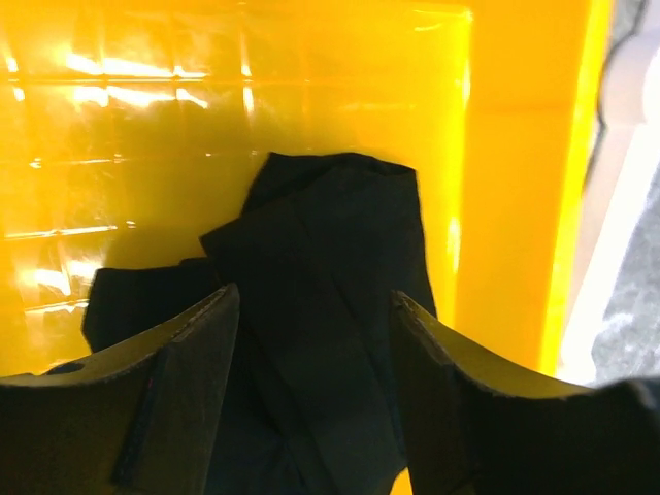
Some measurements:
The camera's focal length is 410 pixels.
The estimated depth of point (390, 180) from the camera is 18.0 cm.
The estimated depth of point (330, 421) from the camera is 18.0 cm.
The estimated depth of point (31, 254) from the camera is 15.1 cm.
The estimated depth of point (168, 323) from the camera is 10.6 cm.
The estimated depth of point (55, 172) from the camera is 14.7 cm.
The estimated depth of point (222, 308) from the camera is 12.8 cm.
